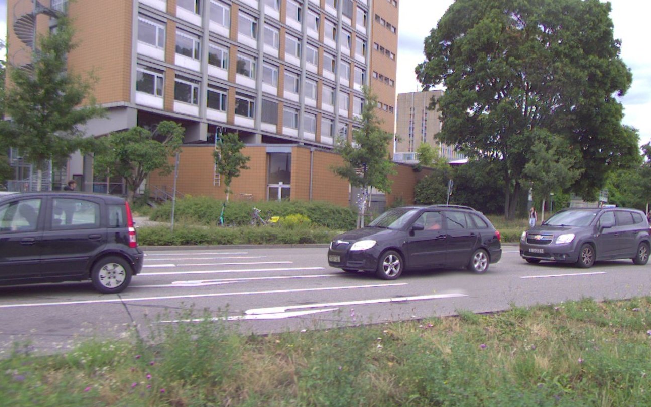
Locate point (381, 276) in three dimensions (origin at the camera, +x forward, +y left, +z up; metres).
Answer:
(9.60, -1.09, -1.36)

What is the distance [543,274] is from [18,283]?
9.77 m

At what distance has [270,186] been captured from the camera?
35.4 m

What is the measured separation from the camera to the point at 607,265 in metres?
12.5

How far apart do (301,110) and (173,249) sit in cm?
4027

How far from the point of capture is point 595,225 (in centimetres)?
1341

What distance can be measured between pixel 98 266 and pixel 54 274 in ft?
1.94

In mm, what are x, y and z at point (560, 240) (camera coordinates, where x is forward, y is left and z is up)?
(12933, -6182, -943)

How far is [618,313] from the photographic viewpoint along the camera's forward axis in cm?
595

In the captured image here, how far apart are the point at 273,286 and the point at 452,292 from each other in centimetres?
286

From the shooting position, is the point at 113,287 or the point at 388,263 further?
the point at 388,263

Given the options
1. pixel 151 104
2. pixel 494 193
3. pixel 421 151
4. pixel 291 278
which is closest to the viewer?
pixel 291 278

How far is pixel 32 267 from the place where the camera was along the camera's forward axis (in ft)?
23.1

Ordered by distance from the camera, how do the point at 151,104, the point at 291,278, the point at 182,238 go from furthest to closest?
1. the point at 151,104
2. the point at 182,238
3. the point at 291,278

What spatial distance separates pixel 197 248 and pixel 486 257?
8562 mm

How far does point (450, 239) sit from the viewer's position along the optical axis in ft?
34.6

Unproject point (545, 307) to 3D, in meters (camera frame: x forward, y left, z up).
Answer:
(6.25, -2.80, -1.27)

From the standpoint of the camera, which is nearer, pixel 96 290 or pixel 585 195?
pixel 96 290

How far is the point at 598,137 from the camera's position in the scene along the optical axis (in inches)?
1430

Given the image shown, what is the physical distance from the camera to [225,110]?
44.6 metres

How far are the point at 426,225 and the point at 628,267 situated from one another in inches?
228

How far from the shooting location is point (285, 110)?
54.1 m

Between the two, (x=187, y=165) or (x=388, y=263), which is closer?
(x=388, y=263)
